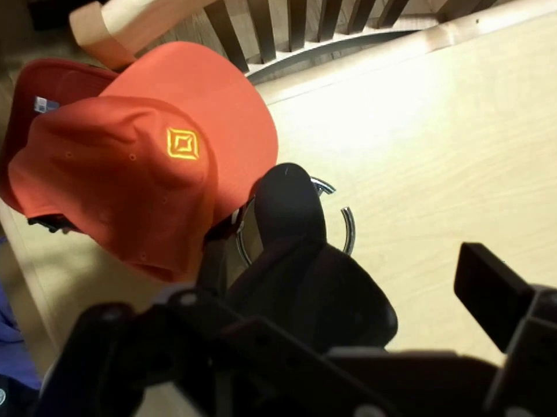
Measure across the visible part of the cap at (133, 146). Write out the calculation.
Real span ≈ 20.8 cm
Edges: (91, 237), (183, 42)
Apparent span = √((183 - 91)² + (237 - 42)²) = 216 px
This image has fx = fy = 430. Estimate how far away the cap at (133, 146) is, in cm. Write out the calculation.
Distance from the camera = focal length × real span / apparent span = 430 × 20.8 / 216 = 41.4 cm
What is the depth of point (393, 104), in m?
0.454
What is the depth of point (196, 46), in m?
0.419
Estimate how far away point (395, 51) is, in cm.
44.8
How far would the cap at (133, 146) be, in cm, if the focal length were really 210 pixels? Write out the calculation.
Distance from the camera = focal length × real span / apparent span = 210 × 20.8 / 216 = 20.2 cm
